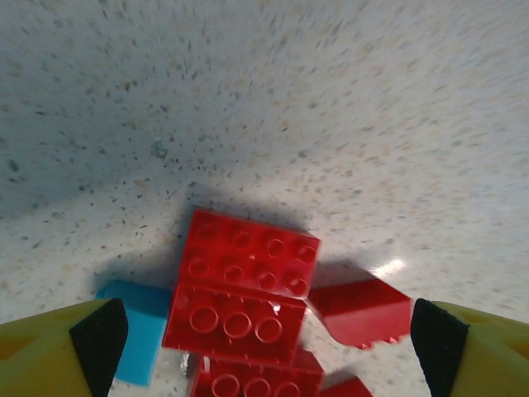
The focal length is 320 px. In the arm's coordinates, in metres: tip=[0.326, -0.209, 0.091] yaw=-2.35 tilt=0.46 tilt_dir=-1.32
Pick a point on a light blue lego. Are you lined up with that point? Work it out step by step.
Light blue lego: at (140, 331)
Where the gripper would land: (239, 262)
Error right in the picture ≈ -0.043 m
Error up in the picture ≈ -0.026 m
Picture right, in the arm's axes = (cos(yaw), sin(yaw)) = (cos(-2.35), sin(-2.35)) = (-0.703, -0.711)
Picture up, in the arm's axes = (-sin(yaw), cos(yaw)) = (0.711, -0.703)
Move = error right × picture right + error up × picture up = -0.043 × (-0.703, -0.711) + (-0.026) × (0.711, -0.703) = (0.012, 0.049) m
Goal = tip + move = (0.326, -0.209) + (0.012, 0.049) = (0.338, -0.160) m
Length of the move = √(0.012² + 0.049²) = 0.050 m
Lined up (within 0.02 m)? 0.050 ≥ 0.02, so no
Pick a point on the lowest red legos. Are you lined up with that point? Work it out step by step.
Lowest red legos: at (256, 382)
Where the gripper would land: (239, 262)
Error right in the picture ≈ 0.008 m
Error up in the picture ≈ -0.061 m
Picture right, in the arm's axes = (cos(yaw), sin(yaw)) = (cos(-2.35), sin(-2.35)) = (-0.703, -0.711)
Picture up, in the arm's axes = (-sin(yaw), cos(yaw)) = (0.711, -0.703)
Move = error right × picture right + error up × picture up = 0.008 × (-0.703, -0.711) + (-0.061) × (0.711, -0.703) = (-0.049, 0.037) m
Goal = tip + move = (0.326, -0.209) + (-0.049, 0.037) = (0.277, -0.172) m
Length of the move = √((-0.049)² + 0.037²) = 0.061 m
Lined up (within 0.02 m)? 0.061 ≥ 0.02, so no
